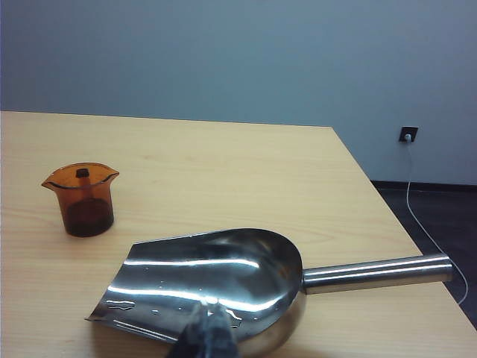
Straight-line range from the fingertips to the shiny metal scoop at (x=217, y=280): 21 cm.
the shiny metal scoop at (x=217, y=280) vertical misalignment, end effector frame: Down 15 cm.
